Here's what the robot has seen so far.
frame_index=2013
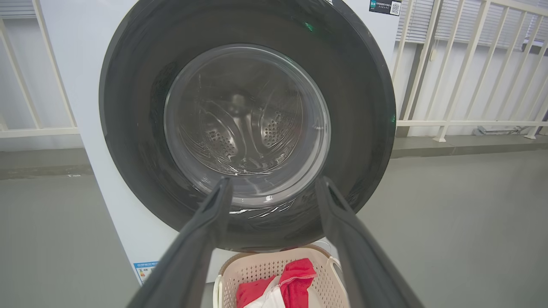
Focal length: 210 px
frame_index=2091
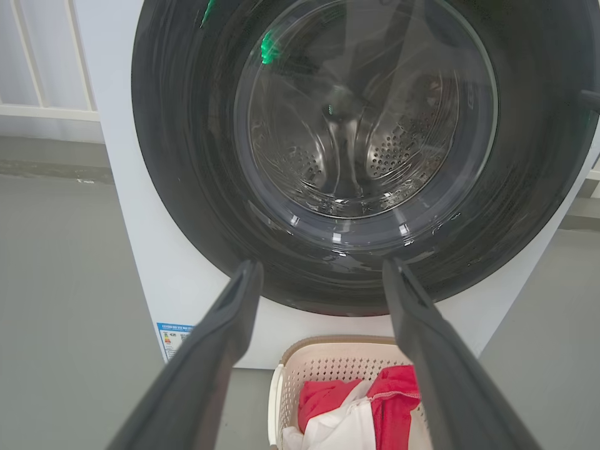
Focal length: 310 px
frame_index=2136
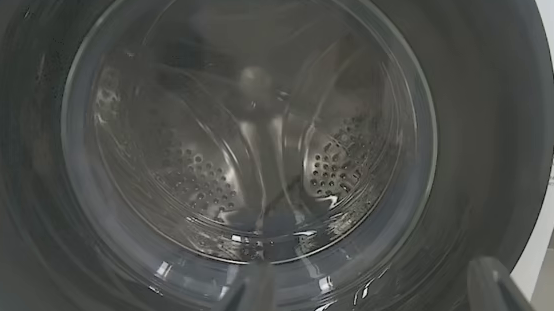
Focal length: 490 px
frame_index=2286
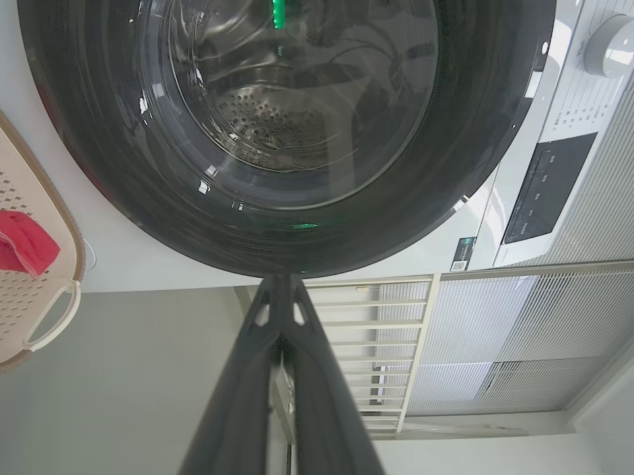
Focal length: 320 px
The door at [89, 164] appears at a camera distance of 33.4 centimeters.
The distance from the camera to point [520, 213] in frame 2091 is 35.7 centimeters.
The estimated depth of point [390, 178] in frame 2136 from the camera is 44.8 centimeters.
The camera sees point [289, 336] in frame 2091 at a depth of 52.1 centimeters.
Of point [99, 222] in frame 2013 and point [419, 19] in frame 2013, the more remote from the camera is point [419, 19] in frame 2013.
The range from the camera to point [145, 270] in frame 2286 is 43.8 centimeters.
